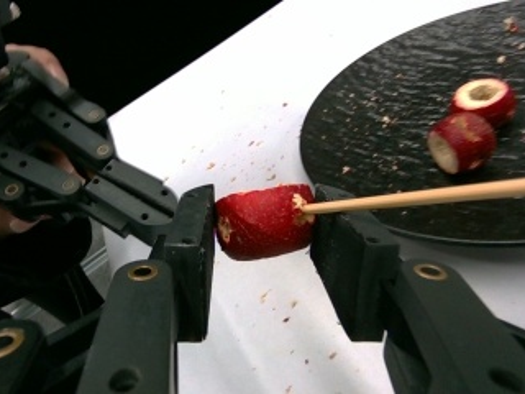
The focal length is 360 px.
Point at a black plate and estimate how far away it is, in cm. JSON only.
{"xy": [379, 104], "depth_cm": 25.5}
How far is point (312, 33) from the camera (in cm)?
41.9
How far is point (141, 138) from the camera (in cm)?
44.0
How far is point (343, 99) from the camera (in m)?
0.268
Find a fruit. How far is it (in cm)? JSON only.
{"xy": [263, 225], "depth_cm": 9.2}
